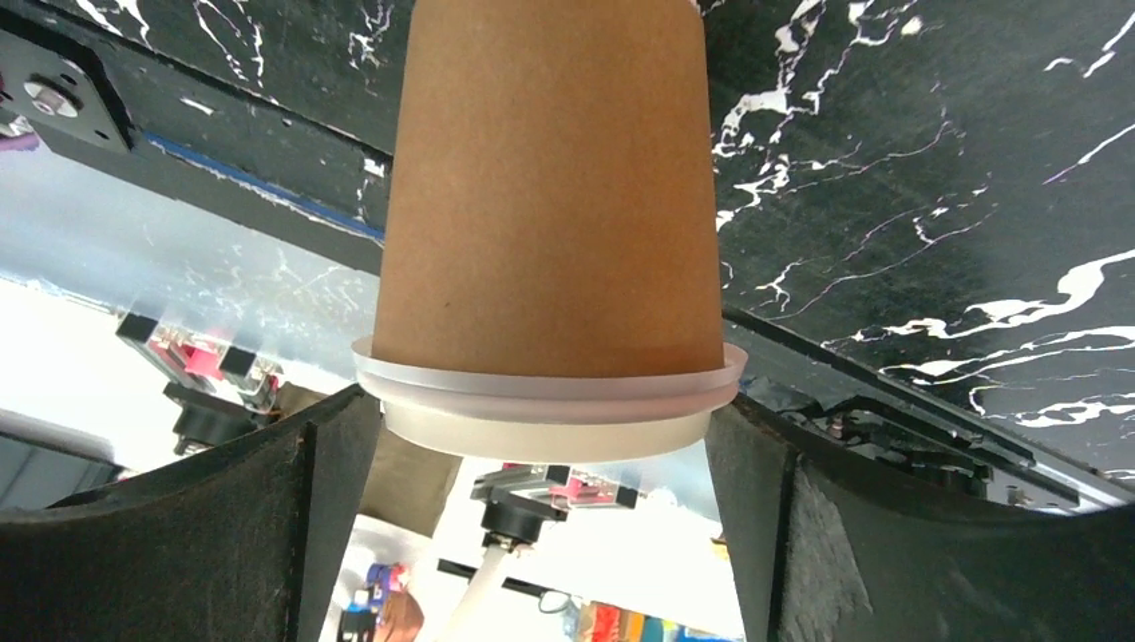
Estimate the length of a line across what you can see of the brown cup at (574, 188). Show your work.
Physical size ≈ 7.1 cm
Endpoints: (392, 188), (712, 188)
Size in pixels = 712 − 392 = 320 px
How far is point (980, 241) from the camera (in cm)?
19.7
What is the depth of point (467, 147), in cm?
11.5
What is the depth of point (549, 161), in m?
0.111
